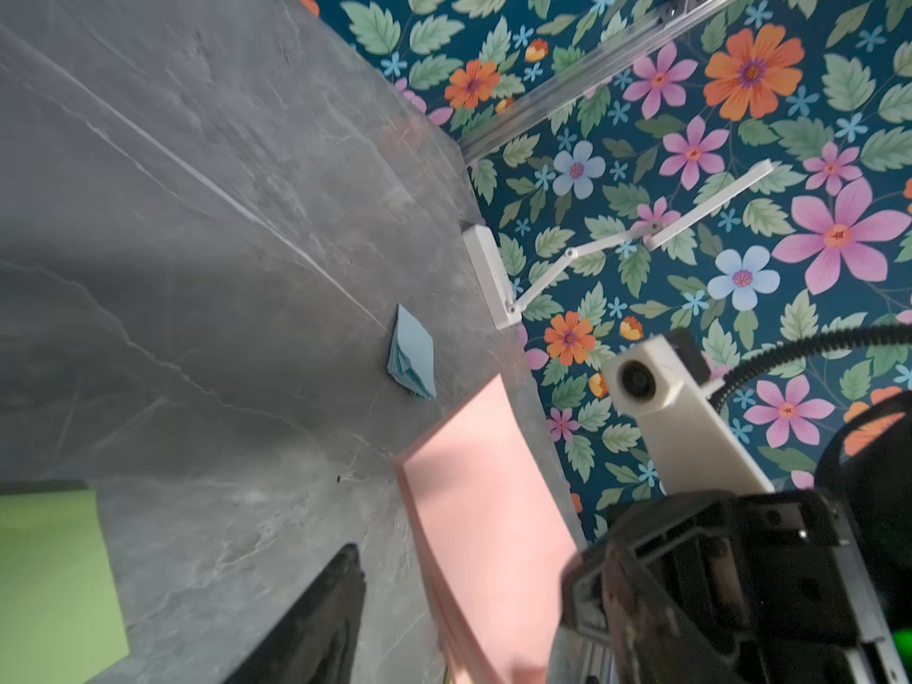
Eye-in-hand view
Lining my fingers up with the green page at (x=43, y=630) takes a sideways move of 13.9 cm left.
The vertical component of the green page at (x=43, y=630)'s offset from the gripper axis, in the wrist image, is 4.0 cm down.
Along where the gripper points, the separation between its tips and the green page at (x=43, y=630) is 0.6 cm.
